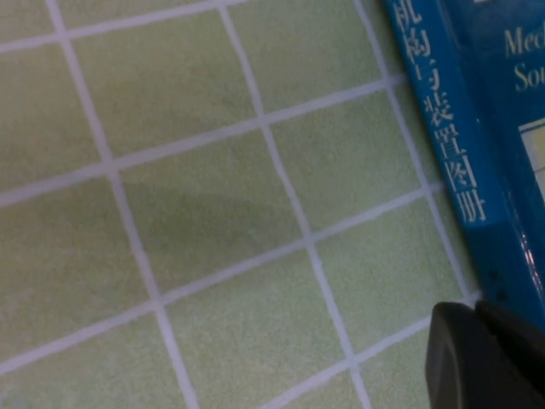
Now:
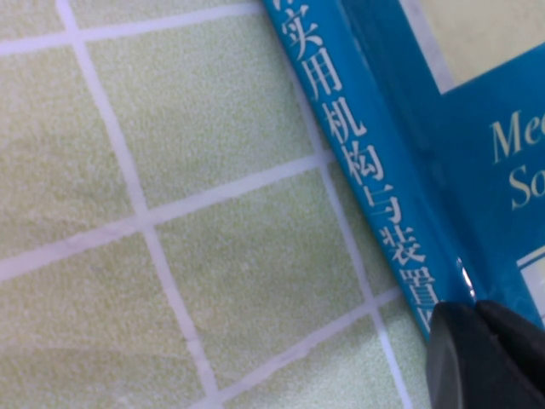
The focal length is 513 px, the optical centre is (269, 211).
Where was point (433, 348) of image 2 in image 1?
on the gripper
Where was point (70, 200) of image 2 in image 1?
[217, 106]
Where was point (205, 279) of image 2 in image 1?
[302, 162]
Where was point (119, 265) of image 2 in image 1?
[247, 148]
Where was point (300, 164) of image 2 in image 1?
[371, 86]
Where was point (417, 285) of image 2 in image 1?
[461, 173]
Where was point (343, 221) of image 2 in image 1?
[405, 129]
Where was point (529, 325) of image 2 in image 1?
on the gripper
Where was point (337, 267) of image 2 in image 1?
[399, 162]
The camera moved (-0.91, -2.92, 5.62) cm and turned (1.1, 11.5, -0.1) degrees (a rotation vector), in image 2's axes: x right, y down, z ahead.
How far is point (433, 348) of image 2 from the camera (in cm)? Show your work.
In image 1: it moves with the camera, so can't triangulate
Depth by eye ≈ 11.2 cm
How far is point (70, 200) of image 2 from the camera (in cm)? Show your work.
In image 1: (217, 106)
Lens distortion: small
With the camera's turn undone = (217, 106) rotated by (-1.1, -11.5, 0.1) degrees = (110, 112)
Shift in y = 112 - 200 = -88 px
Pixels from centre = 112 - 211 = -99 px
Depth = (focal length · move down - pixels from centre · move ahead) / shift = (513 · (-2.92) - (-99) · 5.62) / (-88) = (-1497.96 - (-556.38)) / (-88) = -941.58 / (-88) = 10.7 cm
